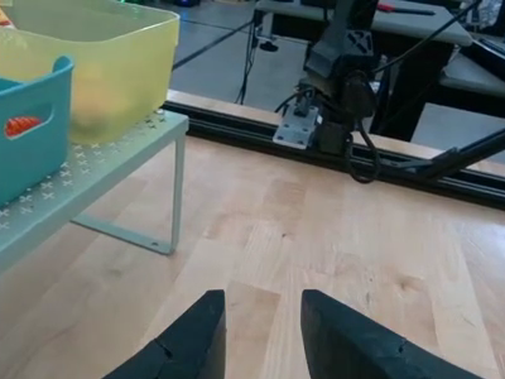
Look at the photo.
What's the left-right and up-down distance between where the gripper is pointing and the yellow bin near <115, 87>? Roughly is fine.
Left by 84 mm; up by 53 mm
After a 400 mm push forward along its pointing axis, is the end effector still shy of the yellow bin near <115, 87>? Yes or no?
No
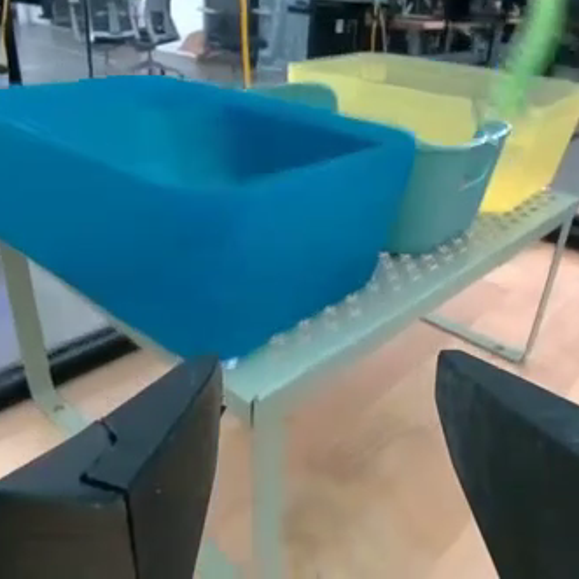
What's the left-right and up-down distance between where the gripper is pointing and the yellow bin near <408, 91>? Roughly is fine.
Right by 69 mm; up by 40 mm
After a 600 mm push forward along its pointing axis, is the end effector still shy of the yellow bin near <408, 91>? Yes or no?
No
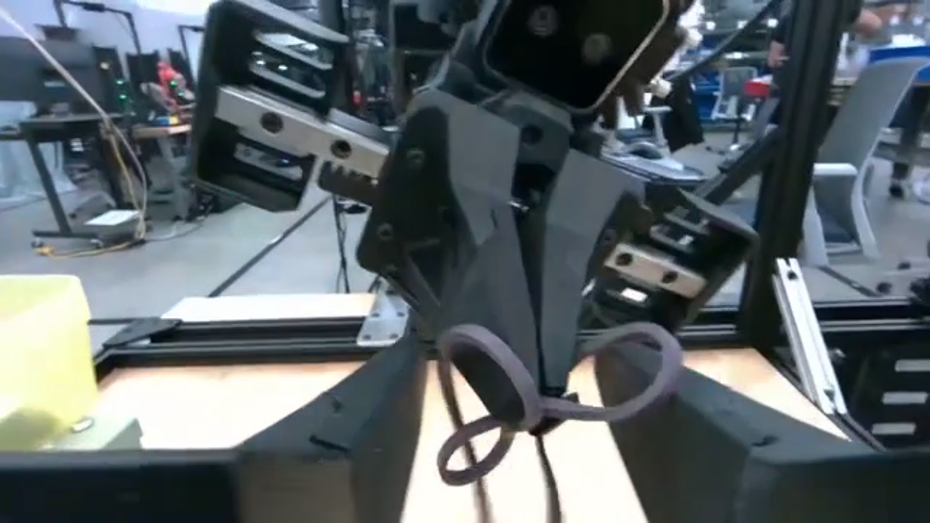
What's the left-right and up-down distance between where the gripper is pointing and the yellow bin near <47, 356>? Roughly is fine.
Left by 205 mm; down by 57 mm
After a 40 mm push forward along its pointing axis, is the end effector still shy of the yellow bin near <47, 356>? Yes or no?
Yes
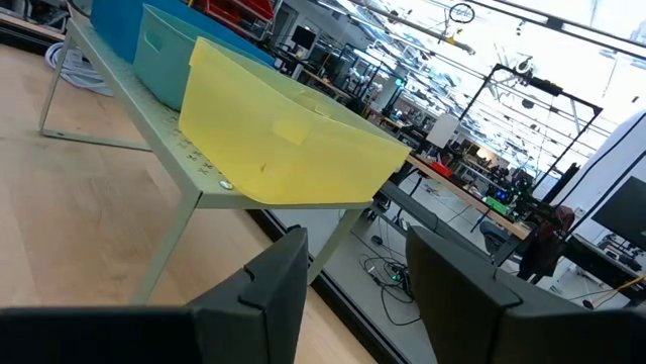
What's the left-right and up-down distance between where the gripper is pointing and the yellow bin near <297, 151>? Roughly is fine.
Left by 27 mm; up by 6 mm
After a 100 mm push forward along its pointing axis, is the end effector still shy of the teal bin near <169, 35>? Yes or no?
Yes
